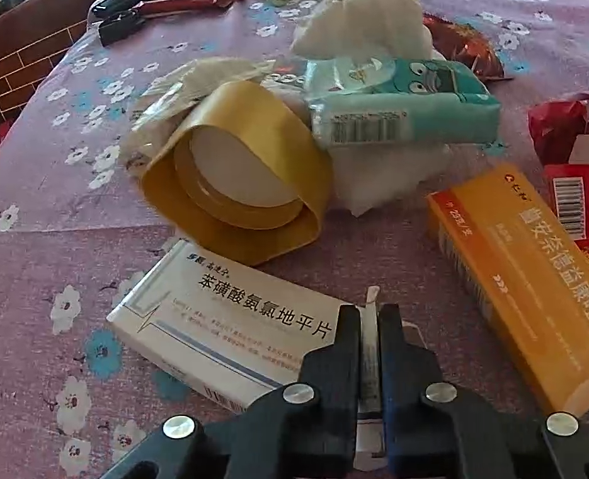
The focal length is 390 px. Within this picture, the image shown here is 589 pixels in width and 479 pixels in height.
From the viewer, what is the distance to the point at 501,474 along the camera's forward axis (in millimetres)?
49

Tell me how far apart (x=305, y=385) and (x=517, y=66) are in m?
0.302

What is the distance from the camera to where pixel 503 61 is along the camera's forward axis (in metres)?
0.263

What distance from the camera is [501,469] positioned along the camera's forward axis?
0.166 ft

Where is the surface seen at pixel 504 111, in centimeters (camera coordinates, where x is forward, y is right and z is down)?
(21.7, 13.6, -8.5)

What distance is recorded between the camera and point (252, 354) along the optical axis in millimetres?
129

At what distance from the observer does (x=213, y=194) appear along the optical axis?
0.172m

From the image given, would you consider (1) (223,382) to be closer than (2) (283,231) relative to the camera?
Yes

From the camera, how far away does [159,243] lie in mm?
190

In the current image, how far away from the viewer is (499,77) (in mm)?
239

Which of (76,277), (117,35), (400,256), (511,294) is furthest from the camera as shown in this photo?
(117,35)

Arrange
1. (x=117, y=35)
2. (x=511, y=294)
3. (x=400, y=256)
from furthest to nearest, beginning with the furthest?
(x=117, y=35) > (x=400, y=256) > (x=511, y=294)

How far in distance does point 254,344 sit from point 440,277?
0.263 feet

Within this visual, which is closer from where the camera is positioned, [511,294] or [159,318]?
[511,294]

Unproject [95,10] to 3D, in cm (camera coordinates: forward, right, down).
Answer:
(49.2, -34.7, -35.6)

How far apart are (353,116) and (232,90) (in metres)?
0.045

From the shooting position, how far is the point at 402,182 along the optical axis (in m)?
0.151

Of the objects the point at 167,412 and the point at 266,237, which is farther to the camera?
the point at 266,237

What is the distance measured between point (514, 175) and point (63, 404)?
0.225m

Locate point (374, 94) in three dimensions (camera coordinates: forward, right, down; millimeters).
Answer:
(137, 29, -55)

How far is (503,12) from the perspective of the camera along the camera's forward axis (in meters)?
0.334

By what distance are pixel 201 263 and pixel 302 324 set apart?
55 millimetres

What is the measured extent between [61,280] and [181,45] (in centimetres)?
28.5
